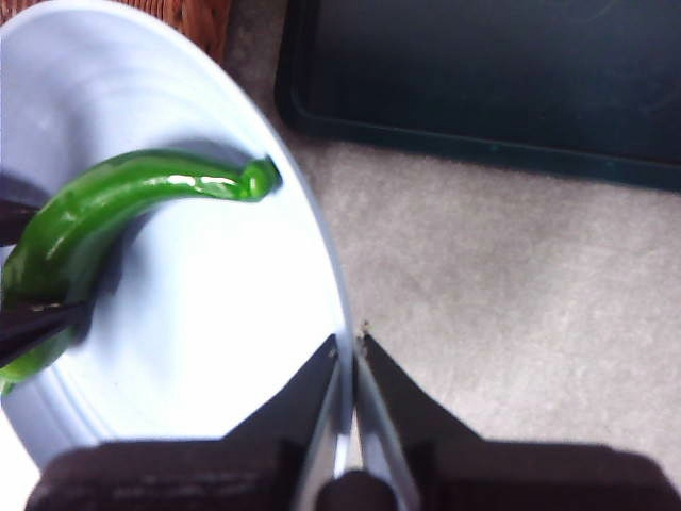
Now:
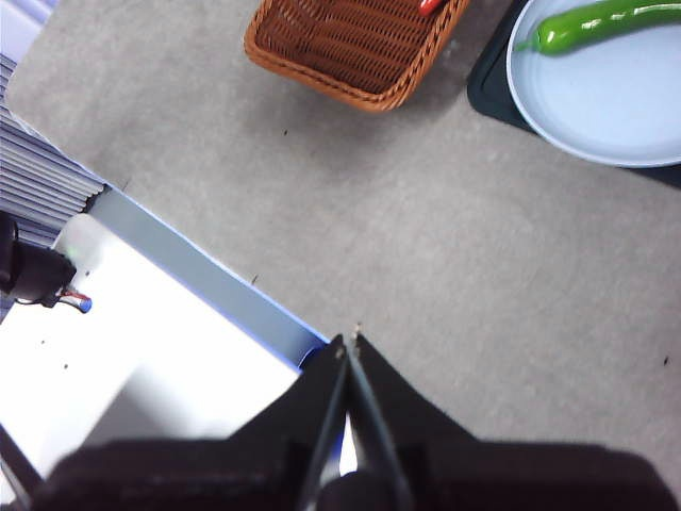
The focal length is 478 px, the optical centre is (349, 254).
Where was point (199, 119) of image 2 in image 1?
hidden
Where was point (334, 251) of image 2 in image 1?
hidden
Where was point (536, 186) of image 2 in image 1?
[418, 236]
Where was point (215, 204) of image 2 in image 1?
hidden
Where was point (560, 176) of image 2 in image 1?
[446, 211]
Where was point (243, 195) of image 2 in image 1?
hidden
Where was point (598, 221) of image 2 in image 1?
[522, 276]
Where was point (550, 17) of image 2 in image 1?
out of view
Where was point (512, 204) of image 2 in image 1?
[392, 272]
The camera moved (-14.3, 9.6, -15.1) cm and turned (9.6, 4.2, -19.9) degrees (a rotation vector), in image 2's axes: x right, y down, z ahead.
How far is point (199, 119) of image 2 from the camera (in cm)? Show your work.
Match in image 1: hidden, so can't triangulate
Depth by eye ≈ 55.5 cm
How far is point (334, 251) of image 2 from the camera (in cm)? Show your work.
Match in image 1: hidden, so can't triangulate
Depth by eye ≈ 45.0 cm
